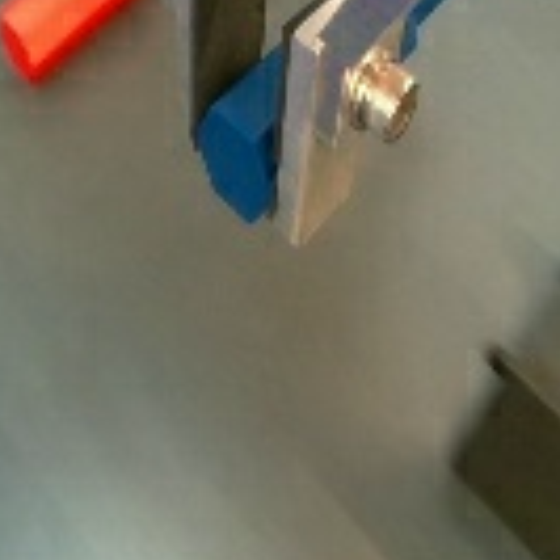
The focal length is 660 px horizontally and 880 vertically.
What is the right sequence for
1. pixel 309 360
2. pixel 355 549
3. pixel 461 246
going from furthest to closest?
1. pixel 461 246
2. pixel 309 360
3. pixel 355 549

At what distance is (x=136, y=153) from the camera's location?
231mm

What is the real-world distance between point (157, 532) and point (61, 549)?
0.03 metres

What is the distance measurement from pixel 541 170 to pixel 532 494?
10.1cm

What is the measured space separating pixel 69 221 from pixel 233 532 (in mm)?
96

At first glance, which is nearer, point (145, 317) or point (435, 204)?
point (145, 317)

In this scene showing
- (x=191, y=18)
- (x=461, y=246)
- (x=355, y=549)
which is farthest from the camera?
(x=461, y=246)

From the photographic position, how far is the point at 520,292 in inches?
8.58

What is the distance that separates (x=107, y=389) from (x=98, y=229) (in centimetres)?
4.4

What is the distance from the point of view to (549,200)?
0.23 meters

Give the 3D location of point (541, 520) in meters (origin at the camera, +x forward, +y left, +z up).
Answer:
(0.173, -0.066, -0.046)

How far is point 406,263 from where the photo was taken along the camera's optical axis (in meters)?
0.22

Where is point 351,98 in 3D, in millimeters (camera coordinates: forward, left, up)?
(120, -13, 24)

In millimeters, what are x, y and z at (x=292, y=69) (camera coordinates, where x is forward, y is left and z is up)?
(125, -2, 30)

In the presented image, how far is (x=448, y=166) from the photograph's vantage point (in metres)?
0.24

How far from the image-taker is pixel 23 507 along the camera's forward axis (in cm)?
17.9

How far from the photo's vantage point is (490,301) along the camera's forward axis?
21.6 cm

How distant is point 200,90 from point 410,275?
3.78 inches

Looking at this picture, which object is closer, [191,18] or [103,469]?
[191,18]

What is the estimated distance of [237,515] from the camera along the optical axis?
183 millimetres

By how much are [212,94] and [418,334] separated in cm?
9.3

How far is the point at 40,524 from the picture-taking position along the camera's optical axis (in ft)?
0.58

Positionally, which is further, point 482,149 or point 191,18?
point 482,149
